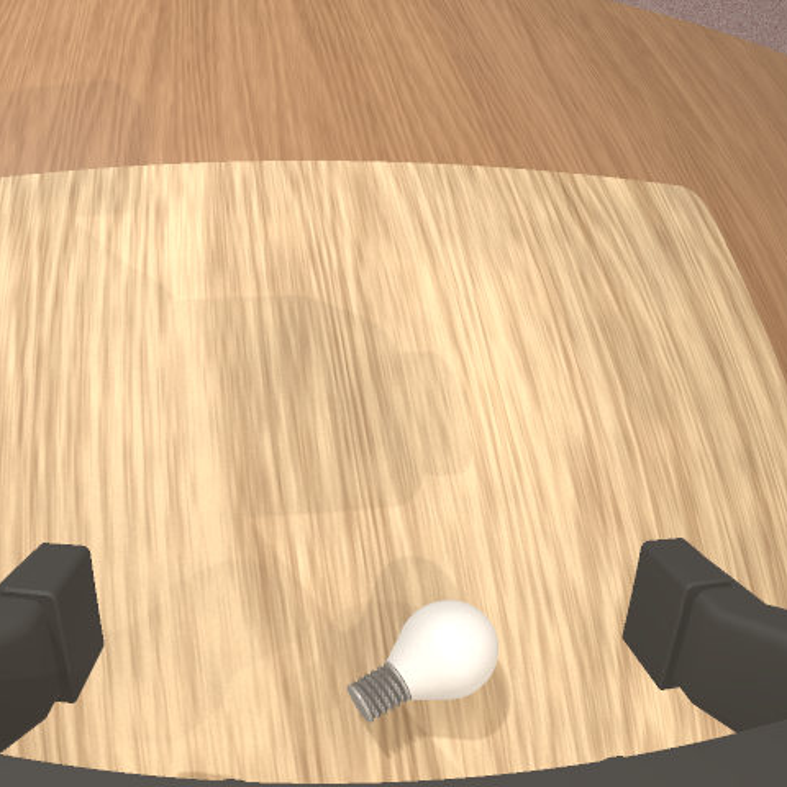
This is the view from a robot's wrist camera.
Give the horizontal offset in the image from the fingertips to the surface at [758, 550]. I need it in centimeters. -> right: 15.2 cm
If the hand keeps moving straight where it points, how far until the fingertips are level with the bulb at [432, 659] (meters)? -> 0.030 m
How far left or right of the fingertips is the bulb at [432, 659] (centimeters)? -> right: 1.8 cm
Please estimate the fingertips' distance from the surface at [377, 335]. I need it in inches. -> 4.6 in
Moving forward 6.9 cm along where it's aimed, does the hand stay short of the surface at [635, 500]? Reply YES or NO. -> YES
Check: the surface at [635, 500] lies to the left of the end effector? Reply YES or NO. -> NO
